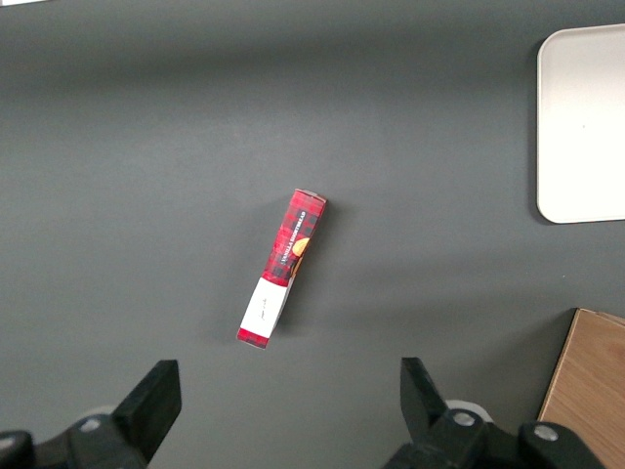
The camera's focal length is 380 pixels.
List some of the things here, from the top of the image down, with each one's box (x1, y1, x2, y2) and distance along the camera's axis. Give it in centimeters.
white plastic tray: [537, 24, 625, 223]; 51.8 cm
red and white box: [237, 190, 327, 349]; 47.4 cm
brown wooden box: [539, 309, 625, 469]; 50.3 cm

